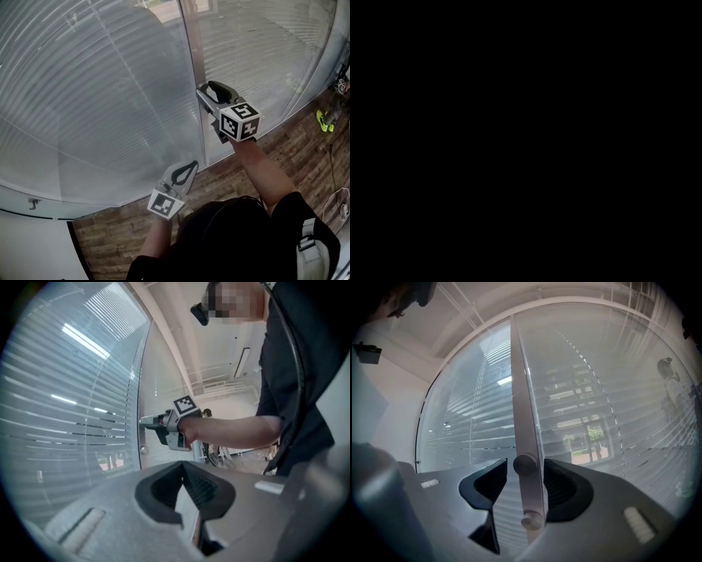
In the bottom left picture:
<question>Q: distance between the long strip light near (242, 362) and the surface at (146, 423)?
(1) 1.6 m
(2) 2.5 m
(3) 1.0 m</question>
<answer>2</answer>
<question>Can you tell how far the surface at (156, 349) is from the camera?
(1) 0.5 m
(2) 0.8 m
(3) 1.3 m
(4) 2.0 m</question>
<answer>1</answer>
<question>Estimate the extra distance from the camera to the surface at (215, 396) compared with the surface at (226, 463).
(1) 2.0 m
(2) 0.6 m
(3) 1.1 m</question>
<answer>3</answer>
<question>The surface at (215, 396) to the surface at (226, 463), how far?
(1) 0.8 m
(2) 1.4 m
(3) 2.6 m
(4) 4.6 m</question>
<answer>3</answer>
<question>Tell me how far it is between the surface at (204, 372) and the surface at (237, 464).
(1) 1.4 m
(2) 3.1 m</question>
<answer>2</answer>
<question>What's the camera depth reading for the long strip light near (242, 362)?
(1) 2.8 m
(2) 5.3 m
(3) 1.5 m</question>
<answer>3</answer>
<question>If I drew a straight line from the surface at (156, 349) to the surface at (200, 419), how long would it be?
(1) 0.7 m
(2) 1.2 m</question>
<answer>1</answer>
